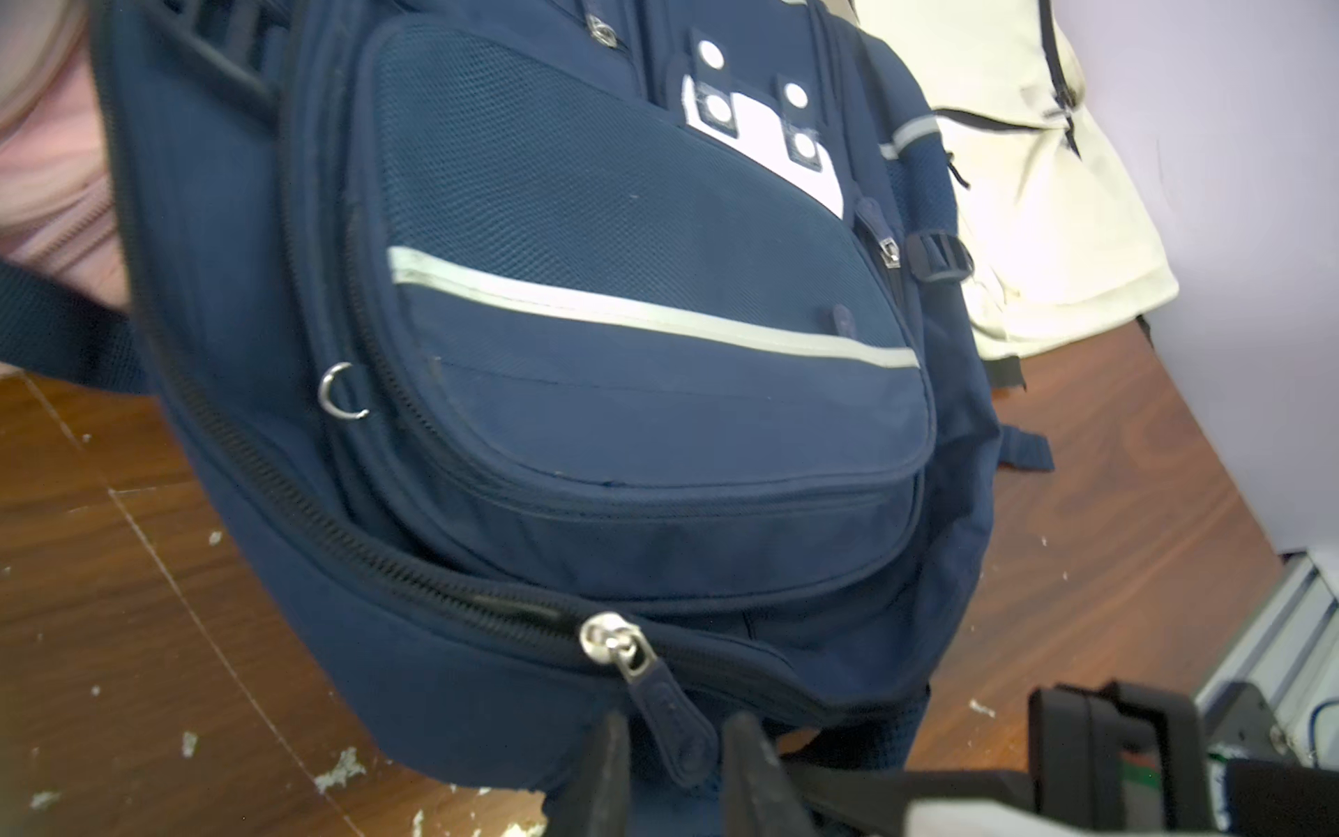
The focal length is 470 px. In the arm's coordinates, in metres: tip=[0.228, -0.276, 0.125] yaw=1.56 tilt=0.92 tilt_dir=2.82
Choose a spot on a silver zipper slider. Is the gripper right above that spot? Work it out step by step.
Silver zipper slider: pixel (616, 643)
Spot straight below the gripper: (642, 688)
Gap right in the image ≈ -0.007 m
Gap up in the image ≈ 0.009 m
Image right, in the arm's axes = (cos(yaw), sin(yaw)) = (cos(1.56), sin(1.56)) = (0.011, 1.000)
Image up, in the arm's axes = (-sin(yaw), cos(yaw)) = (-1.000, 0.011)
Move = gap right × image right + gap up × image up = -0.007 × (0.011, 1.000) + 0.009 × (-1.000, 0.011) = (-0.009, -0.007) m
Goal = tip + move = (0.228, -0.276) + (-0.009, -0.007) = (0.219, -0.283) m
Distance to move = √((-0.009)² + (-0.007)²) = 0.011 m
Lined up (within 0.02 m)? 0.011 < 0.02, so yes
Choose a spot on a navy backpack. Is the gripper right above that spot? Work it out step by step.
Navy backpack: pixel (555, 353)
Spot straight below the gripper: (642, 688)
Gap right in the image ≈ -0.027 m
Gap up in the image ≈ 0.079 m
Image right, in the arm's axes = (cos(yaw), sin(yaw)) = (cos(1.56), sin(1.56)) = (0.011, 1.000)
Image up, in the arm's axes = (-sin(yaw), cos(yaw)) = (-1.000, 0.011)
Move = gap right × image right + gap up × image up = -0.027 × (0.011, 1.000) + 0.079 × (-1.000, 0.011) = (-0.079, -0.026) m
Goal = tip + move = (0.228, -0.276) + (-0.079, -0.026) = (0.149, -0.302) m
Distance to move = √((-0.079)² + (-0.026)²) = 0.083 m
Lined up (within 0.02 m)? 0.083 ≥ 0.02, so no
